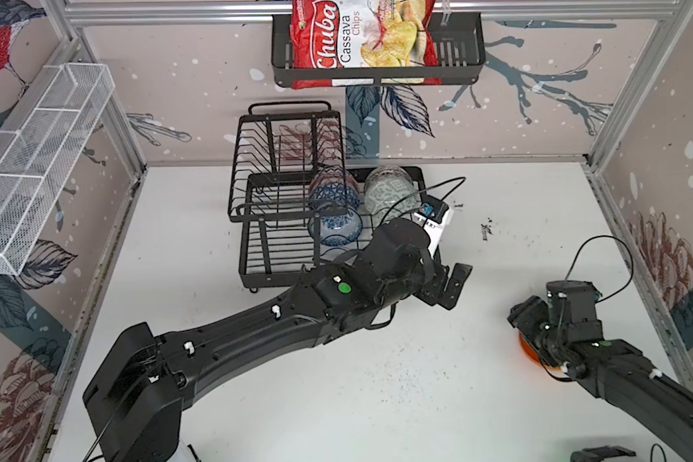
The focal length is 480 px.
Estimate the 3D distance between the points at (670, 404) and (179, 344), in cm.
51.8
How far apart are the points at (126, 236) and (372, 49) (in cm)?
69.2
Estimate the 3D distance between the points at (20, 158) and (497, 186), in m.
1.013
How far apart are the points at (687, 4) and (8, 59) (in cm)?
126.7
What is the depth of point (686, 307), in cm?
96.7
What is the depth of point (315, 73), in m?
0.929
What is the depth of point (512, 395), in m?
0.870
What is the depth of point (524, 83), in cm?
114.0
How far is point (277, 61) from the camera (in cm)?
95.2
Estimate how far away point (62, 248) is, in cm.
97.2
